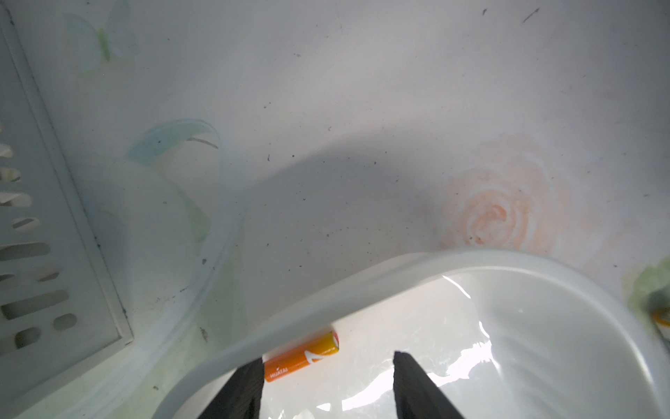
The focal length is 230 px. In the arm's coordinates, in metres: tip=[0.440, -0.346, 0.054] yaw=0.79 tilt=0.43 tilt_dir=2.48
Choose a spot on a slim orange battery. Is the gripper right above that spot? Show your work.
Slim orange battery: at (310, 352)
Going straight down, the gripper lands at: (331, 317)
Gap right in the image ≈ -0.011 m
Gap up in the image ≈ -0.017 m
Image right, in the arm's axes = (cos(yaw), sin(yaw)) = (cos(0.79), sin(0.79)) = (0.704, 0.710)
Image up, in the arm's axes = (-sin(yaw), cos(yaw)) = (-0.710, 0.704)
Move = gap right × image right + gap up × image up = -0.011 × (0.704, 0.710) + (-0.017) × (-0.710, 0.704) = (0.004, -0.020) m
Target = tip + move = (0.440, -0.346) + (0.004, -0.020) = (0.444, -0.366) m
Distance to move = √(0.004² + (-0.020)²) = 0.02040 m
Lined up (within 0.02 m)? 0.02040 ≥ 0.02, so no
